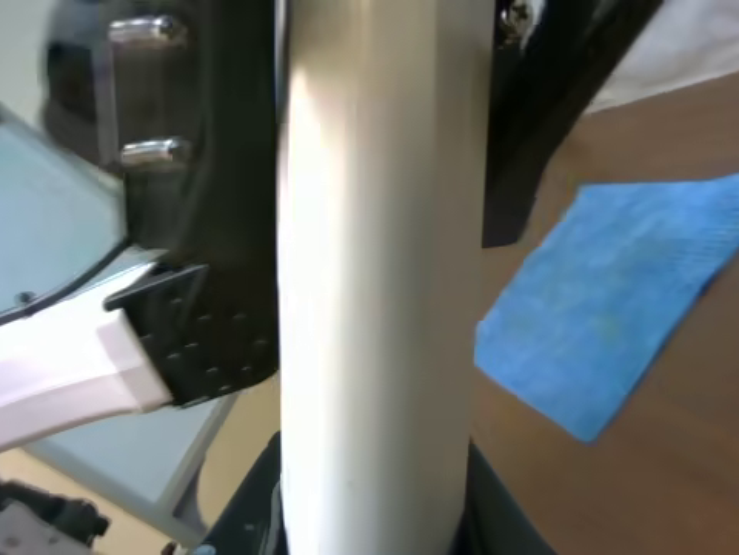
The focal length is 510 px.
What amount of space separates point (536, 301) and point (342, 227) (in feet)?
2.057

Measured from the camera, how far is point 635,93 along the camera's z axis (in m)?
0.774

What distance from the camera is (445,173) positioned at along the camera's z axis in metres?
0.061

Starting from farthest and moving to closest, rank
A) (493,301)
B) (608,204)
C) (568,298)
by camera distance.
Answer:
(493,301), (608,204), (568,298)

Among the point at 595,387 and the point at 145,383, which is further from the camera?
the point at 595,387

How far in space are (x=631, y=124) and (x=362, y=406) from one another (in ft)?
2.682

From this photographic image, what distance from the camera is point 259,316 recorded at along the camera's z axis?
0.690 feet

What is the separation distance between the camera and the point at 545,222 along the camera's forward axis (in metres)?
0.764

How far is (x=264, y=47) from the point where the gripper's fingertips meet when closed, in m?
0.084

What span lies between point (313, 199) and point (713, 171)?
24.13 inches

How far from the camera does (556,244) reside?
0.697m

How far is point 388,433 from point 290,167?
3.6 centimetres

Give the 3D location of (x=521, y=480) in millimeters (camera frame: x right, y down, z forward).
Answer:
(145, 194, 480)

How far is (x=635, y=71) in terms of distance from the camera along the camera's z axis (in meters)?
0.737

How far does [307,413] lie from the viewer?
0.066m

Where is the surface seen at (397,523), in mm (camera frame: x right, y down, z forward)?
(4, 31, 64)

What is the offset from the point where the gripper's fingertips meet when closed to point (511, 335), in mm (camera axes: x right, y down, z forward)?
(182, 39, 547)

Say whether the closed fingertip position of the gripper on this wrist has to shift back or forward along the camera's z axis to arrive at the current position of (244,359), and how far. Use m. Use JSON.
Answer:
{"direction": "forward", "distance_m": 0.121}

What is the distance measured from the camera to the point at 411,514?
64mm

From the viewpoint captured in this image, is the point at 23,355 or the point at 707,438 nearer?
the point at 23,355

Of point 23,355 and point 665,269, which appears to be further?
point 665,269

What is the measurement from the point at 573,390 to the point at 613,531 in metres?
0.144

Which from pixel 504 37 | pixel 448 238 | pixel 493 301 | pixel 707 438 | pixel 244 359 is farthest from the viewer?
pixel 493 301

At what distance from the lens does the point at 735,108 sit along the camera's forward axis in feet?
1.880

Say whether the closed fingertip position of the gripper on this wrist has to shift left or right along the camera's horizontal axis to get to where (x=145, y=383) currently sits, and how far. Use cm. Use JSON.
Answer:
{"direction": "left", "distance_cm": 10.1}

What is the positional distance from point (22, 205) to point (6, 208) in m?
0.023

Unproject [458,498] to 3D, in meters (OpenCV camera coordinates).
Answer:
(0.013, 0.031, 0.071)
